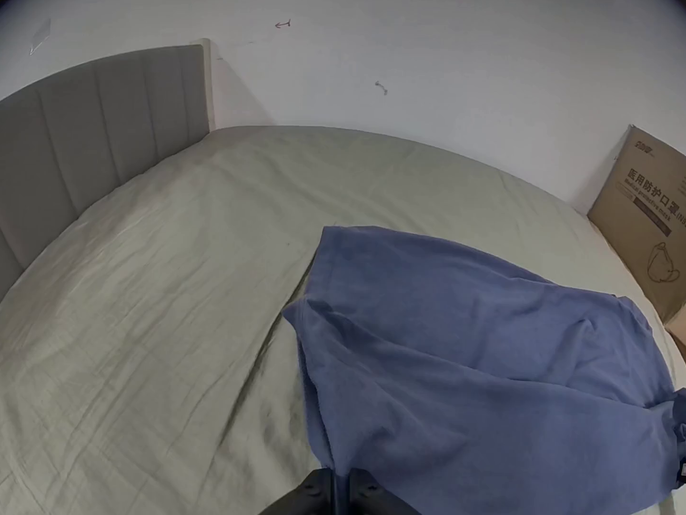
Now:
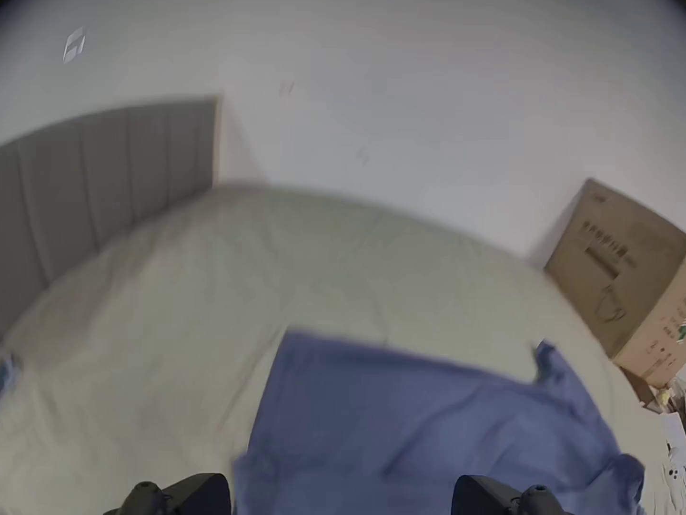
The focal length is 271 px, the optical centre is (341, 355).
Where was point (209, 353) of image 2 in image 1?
[200, 322]
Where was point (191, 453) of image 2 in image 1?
[181, 487]
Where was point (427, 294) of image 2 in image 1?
[485, 232]
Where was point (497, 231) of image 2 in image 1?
[536, 171]
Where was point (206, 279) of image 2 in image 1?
[198, 224]
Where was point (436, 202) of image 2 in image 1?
[468, 136]
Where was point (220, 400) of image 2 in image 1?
[219, 397]
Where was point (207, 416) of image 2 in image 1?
[200, 425]
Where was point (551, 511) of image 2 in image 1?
on the gripper
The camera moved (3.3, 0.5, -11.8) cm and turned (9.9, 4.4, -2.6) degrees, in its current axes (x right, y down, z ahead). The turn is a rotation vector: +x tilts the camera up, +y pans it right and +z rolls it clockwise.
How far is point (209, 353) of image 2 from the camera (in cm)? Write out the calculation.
In image 1: (200, 322)
Lens distortion: too large to triangulate
Depth by eye ≈ 32.7 cm
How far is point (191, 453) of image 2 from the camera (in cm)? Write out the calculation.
In image 1: (181, 487)
Lens distortion: too large to triangulate
Depth by eye ≈ 23.8 cm
